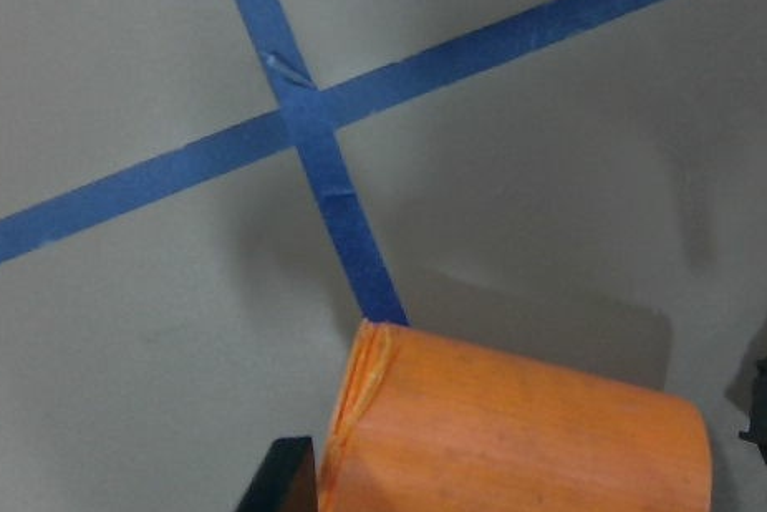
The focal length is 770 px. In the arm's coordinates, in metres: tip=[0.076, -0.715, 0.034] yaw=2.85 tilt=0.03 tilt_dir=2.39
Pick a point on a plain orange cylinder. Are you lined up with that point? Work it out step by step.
Plain orange cylinder: pixel (520, 461)
Going straight down, the gripper lands at: (542, 447)
Error right in the image ~ -0.005 m
Error up in the image ~ -0.002 m
Image right, in the arm's axes = (cos(yaw), sin(yaw)) = (cos(2.85), sin(2.85)) = (-0.958, 0.287)
Image up, in the arm's axes = (-sin(yaw), cos(yaw)) = (-0.287, -0.958)
Move = error right * image right + error up * image up = -0.005 * (-0.958, 0.287) + (-0.002) * (-0.287, -0.958) = (0.005, 0.000) m
Goal = tip + move = (0.076, -0.715) + (0.005, 0.000) = (0.081, -0.715) m
Distance to move = sqrt(0.005**2 + 0.000**2) = 0.005 m
Lined up (within 0.02 m)? 0.005 < 0.02, so yes
